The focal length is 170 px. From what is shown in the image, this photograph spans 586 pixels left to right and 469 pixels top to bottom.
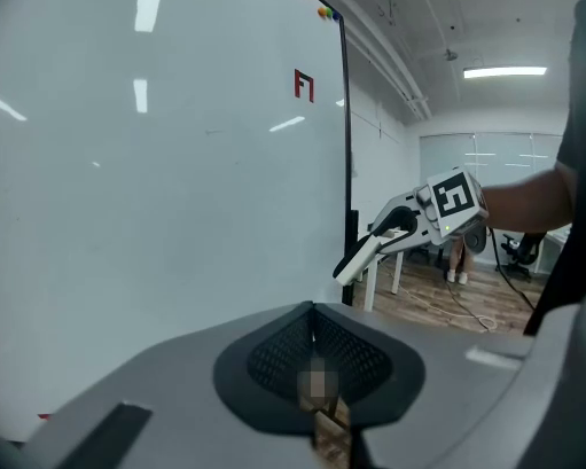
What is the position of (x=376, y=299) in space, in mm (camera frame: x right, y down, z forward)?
(945, 769, 1811)

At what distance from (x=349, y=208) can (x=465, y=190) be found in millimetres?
253

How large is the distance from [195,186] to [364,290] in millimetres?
2189

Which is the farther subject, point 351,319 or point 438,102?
point 438,102

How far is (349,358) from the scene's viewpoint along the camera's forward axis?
7.7 cm

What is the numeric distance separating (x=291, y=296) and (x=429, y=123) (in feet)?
13.31

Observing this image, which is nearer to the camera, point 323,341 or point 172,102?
point 323,341

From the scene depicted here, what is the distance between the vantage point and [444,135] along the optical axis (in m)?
2.26

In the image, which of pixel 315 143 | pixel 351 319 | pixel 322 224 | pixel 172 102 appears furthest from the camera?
pixel 322 224

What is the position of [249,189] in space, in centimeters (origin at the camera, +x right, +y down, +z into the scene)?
(-6.1, -6.1, 23.1)

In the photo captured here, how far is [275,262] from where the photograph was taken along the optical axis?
28.4 cm

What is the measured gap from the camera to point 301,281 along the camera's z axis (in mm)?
332

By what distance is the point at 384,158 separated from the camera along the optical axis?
2285 millimetres

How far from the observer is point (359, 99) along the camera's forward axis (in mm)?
1738

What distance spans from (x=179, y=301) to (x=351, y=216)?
0.38 meters

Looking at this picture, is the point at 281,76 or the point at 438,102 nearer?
the point at 281,76

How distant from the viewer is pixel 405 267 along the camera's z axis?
2428 mm

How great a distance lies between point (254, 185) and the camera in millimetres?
235

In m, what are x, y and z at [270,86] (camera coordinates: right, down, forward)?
(-0.040, -0.226, 0.212)

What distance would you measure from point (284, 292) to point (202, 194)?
0.21 meters

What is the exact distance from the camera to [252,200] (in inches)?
9.38

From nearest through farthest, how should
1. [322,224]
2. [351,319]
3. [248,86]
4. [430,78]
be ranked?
[351,319] < [248,86] < [322,224] < [430,78]

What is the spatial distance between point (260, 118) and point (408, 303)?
85.30 inches
